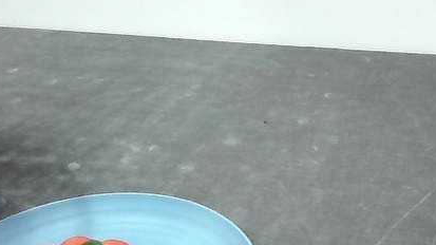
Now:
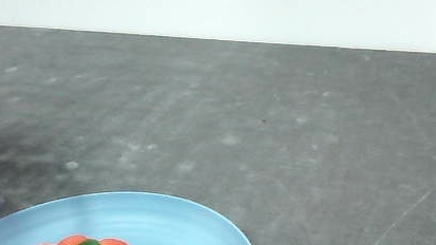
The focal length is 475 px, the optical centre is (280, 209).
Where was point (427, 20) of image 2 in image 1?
[427, 22]
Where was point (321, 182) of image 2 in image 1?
[322, 183]
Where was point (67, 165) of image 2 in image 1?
[68, 166]
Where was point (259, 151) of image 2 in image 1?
[260, 152]
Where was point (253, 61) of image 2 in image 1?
[254, 63]
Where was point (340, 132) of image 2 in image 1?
[341, 133]
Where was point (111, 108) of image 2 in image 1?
[112, 109]
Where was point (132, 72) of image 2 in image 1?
[133, 73]
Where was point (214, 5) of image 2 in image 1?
[215, 7]
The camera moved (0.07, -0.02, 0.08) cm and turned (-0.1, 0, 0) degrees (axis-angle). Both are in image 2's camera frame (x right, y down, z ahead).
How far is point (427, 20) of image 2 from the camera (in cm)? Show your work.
In image 1: (427, 22)
Lens distortion: small
Corrected for the turn = (427, 22) rotated by (0.1, 0, 0) degrees = (427, 21)
Shift in y = 21 - 20 = 1 px, too small to triangulate
Depth by eye ≈ 68.9 cm
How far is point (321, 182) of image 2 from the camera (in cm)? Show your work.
In image 1: (322, 183)
Lens distortion: small
Corrected for the turn = (322, 183) rotated by (0.1, 0, 0) degrees = (322, 182)
Shift in x = 322 - 321 = 1 px, too small to triangulate
Depth by eye ≈ 40.6 cm
